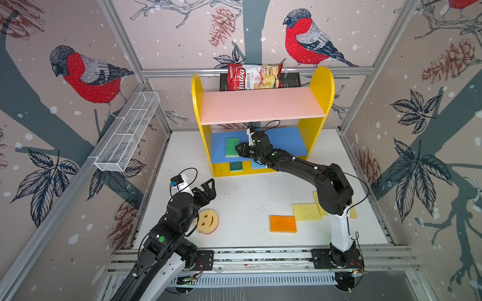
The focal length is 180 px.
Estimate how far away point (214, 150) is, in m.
0.95
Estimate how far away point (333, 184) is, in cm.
58.0
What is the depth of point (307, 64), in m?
0.95
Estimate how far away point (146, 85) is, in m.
0.98
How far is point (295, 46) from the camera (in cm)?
88.4
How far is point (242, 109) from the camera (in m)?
0.74
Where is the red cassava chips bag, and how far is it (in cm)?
(241, 77), 88.3 cm
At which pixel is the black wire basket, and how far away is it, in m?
(289, 79), 0.950 m
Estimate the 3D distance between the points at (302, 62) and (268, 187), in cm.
67.7
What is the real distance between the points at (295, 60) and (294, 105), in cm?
32.1
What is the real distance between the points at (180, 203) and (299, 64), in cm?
86.4
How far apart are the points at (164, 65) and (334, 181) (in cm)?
95.4
